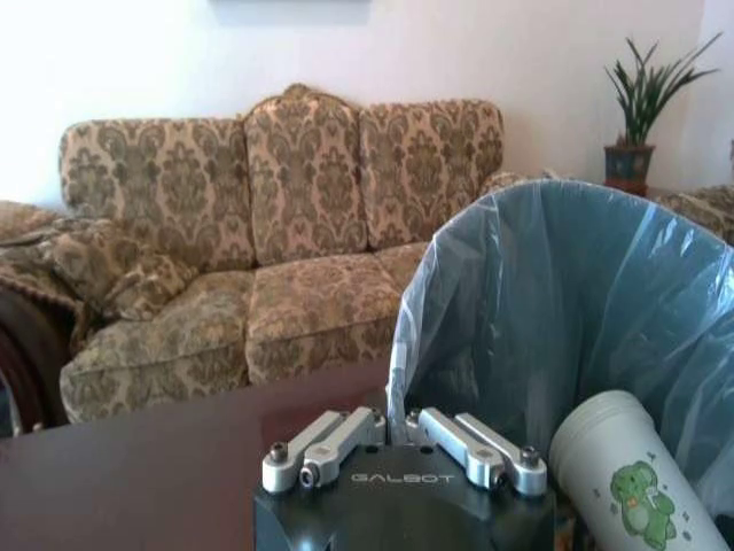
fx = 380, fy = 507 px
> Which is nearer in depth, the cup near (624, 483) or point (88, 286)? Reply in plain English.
The cup near (624, 483) is in front.
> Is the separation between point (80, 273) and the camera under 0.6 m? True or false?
False
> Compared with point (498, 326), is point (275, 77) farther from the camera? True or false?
True
